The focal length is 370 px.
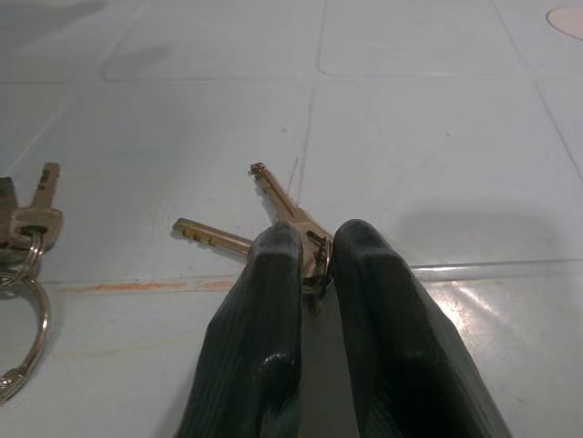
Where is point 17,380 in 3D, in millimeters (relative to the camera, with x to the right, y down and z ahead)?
(-69, 43, 94)

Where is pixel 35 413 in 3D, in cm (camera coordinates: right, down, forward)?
(-6.2, 4.9, 8.9)

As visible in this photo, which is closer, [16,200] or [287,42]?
[16,200]

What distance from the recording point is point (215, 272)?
11.3 centimetres

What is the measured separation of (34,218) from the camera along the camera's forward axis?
12.3 centimetres

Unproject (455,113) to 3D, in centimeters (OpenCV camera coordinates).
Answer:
(7.3, -4.4, 16.3)

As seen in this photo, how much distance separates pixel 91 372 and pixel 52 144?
0.335 feet

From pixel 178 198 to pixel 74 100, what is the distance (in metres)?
0.091

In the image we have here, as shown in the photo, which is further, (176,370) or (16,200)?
(16,200)

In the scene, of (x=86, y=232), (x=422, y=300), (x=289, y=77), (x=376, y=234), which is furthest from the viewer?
(x=289, y=77)

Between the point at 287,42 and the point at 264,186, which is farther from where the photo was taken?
the point at 287,42

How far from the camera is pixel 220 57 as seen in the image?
19.7 centimetres

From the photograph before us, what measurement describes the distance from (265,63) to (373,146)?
8.1 cm

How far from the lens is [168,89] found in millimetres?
179

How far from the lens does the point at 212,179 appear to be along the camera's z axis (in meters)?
0.138

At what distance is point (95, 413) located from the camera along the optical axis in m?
0.090

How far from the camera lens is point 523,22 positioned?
19.5cm

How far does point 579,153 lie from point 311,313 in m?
0.124

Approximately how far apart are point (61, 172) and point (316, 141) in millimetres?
100

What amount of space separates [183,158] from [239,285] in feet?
0.292

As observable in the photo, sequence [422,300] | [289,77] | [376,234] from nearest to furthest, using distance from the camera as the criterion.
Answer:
[422,300], [376,234], [289,77]

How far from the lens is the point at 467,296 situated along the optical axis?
0.107 m

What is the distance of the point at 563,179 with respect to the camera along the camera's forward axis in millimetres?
134
